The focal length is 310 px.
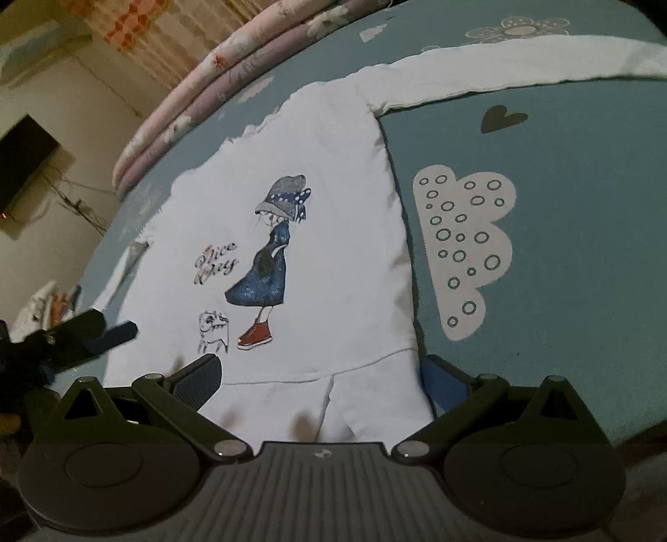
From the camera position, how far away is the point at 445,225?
0.601 feet

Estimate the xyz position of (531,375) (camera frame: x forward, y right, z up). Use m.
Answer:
(0.115, 0.096, -0.041)

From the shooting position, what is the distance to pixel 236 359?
230 millimetres

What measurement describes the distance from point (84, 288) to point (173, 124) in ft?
2.55

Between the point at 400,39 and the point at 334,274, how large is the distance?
483 mm

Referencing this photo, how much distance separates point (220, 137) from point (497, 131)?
0.64m

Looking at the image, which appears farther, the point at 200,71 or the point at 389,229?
the point at 200,71

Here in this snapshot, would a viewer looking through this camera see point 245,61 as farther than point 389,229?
Yes

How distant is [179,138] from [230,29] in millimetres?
1542

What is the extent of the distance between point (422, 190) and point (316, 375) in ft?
0.48

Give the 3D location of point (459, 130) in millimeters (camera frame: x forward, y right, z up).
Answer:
(213, 111, 127)

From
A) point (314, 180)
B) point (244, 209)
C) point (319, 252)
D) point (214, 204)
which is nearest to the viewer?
point (319, 252)

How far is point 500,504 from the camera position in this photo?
37mm

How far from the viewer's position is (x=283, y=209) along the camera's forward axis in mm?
294

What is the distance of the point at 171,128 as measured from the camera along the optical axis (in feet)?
3.65

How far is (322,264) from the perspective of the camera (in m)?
0.23

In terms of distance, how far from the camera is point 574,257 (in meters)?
0.12

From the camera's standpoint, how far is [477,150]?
0.631 feet

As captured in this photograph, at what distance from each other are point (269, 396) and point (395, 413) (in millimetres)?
89

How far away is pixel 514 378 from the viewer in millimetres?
120

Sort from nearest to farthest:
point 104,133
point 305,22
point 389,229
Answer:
point 389,229
point 305,22
point 104,133

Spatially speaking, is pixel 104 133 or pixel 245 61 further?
pixel 104 133

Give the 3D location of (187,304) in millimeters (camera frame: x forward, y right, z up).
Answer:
(316, -149, -20)
